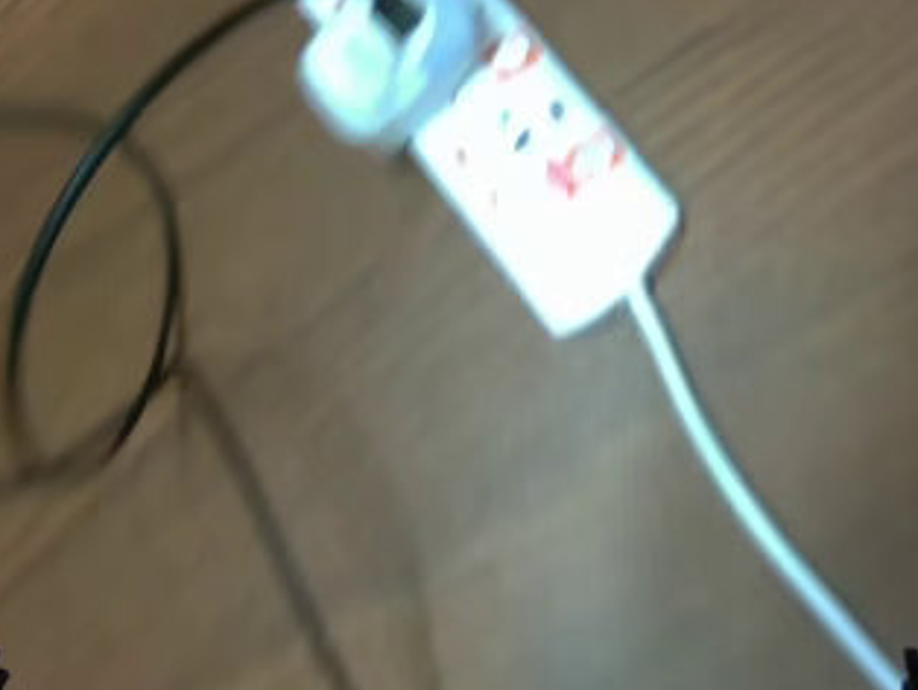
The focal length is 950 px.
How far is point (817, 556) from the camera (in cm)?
35.6
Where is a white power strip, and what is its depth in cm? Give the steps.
Position in the image: (548, 182)
Edge pixels: (414, 152), (548, 48)
Span in pixels = √((548 - 414)² + (152 - 48)²) = 170 px
Physical span ≈ 6.7 cm
Distance = focal length · physical span / span in pixels = 950 · 6.7 / 170 = 37.4 cm
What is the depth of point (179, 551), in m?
0.426
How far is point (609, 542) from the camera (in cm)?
37.6
